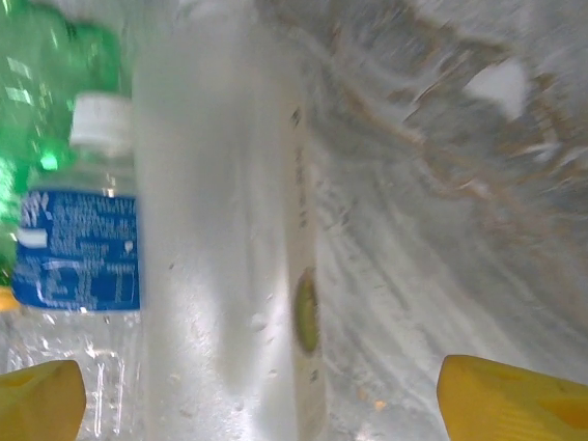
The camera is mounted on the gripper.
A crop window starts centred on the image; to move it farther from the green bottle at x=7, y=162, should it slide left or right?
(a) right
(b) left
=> a
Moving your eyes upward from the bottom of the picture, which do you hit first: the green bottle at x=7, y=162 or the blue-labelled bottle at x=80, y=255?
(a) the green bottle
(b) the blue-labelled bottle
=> b
